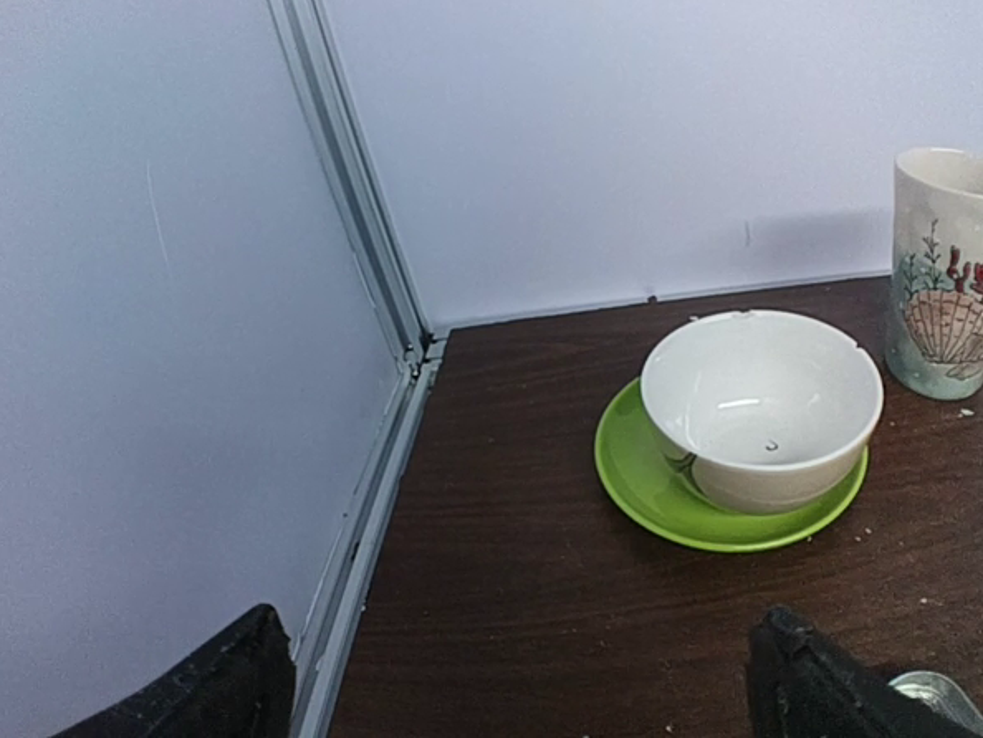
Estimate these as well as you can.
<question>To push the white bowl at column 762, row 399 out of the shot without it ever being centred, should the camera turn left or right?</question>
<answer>left</answer>
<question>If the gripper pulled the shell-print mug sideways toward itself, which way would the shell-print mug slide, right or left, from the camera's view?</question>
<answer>left</answer>
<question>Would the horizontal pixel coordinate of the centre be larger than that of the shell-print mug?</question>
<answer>no</answer>
